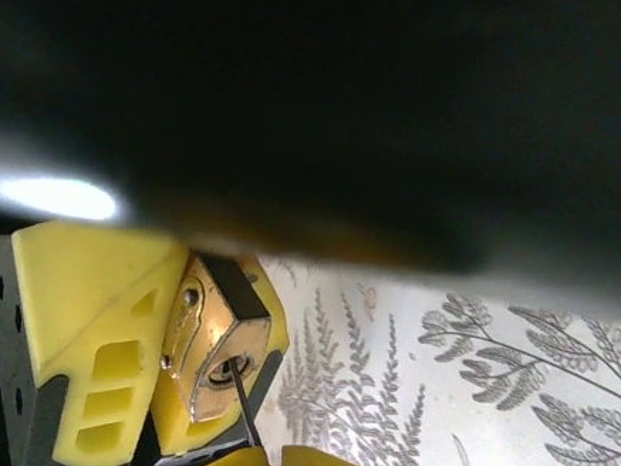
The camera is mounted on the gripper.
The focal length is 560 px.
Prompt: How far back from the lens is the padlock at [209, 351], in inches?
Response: 3.9 inches

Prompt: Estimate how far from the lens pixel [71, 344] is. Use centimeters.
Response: 9.7 centimeters

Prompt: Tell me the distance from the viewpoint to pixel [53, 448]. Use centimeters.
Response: 11.0 centimeters

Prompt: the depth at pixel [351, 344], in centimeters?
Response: 21.1 centimeters

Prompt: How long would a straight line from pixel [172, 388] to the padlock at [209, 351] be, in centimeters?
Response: 3.0 centimeters

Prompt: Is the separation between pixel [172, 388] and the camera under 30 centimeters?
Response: yes

